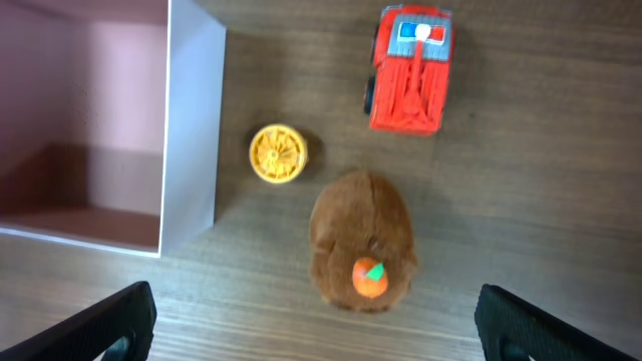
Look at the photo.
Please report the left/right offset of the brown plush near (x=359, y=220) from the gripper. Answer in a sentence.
In the left-right direction, the brown plush near (x=359, y=220) is displaced from the claw by 2.7 centimetres to the right.
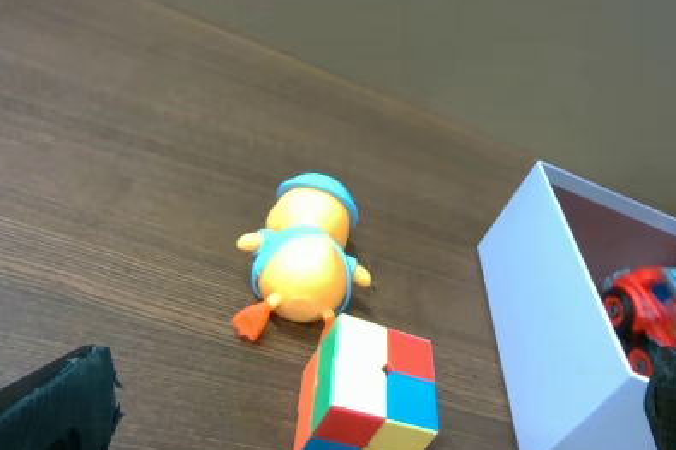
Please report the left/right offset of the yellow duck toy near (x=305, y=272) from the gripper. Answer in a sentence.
In the left-right direction, the yellow duck toy near (x=305, y=272) is displaced from the claw by 4.1 centimetres to the left.
